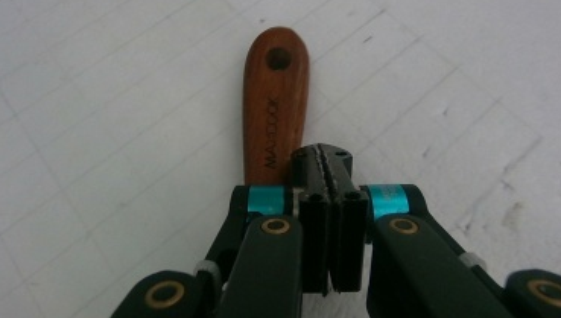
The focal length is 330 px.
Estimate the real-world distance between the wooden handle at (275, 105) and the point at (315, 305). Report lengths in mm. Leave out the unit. 65
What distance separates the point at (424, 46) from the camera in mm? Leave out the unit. 133
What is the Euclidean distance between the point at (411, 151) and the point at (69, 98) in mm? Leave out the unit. 132
